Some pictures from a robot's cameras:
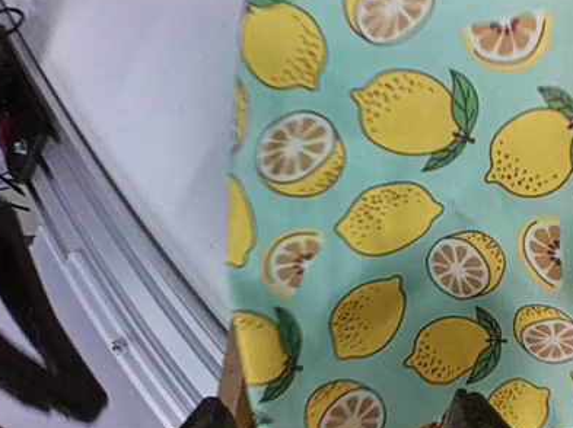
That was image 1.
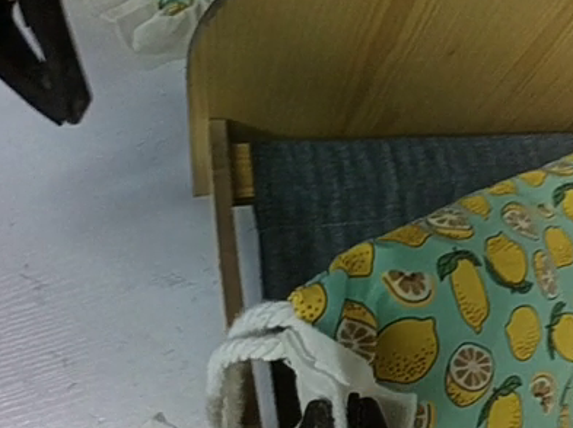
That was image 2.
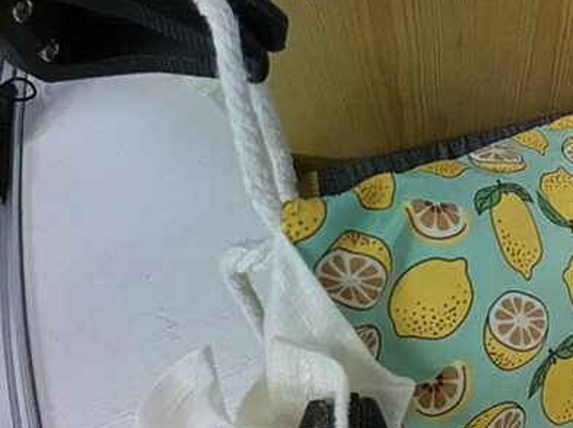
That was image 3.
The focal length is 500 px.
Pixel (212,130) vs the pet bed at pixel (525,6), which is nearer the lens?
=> the pet bed at pixel (525,6)
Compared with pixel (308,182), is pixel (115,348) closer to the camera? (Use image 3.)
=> no
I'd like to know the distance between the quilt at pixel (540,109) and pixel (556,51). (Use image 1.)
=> approx. 1.4 cm
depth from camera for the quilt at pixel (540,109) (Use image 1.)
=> approx. 9.8 cm
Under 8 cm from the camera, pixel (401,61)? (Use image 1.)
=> no
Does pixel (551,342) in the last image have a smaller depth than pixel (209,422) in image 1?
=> no
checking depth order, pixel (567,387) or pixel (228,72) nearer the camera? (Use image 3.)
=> pixel (228,72)
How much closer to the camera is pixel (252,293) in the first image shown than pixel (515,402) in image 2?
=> 3.6 cm
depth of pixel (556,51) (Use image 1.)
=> approx. 9.1 cm
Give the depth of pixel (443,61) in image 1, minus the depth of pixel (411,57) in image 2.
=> -12.5 cm
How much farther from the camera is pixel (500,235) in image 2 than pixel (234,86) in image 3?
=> 7.9 cm
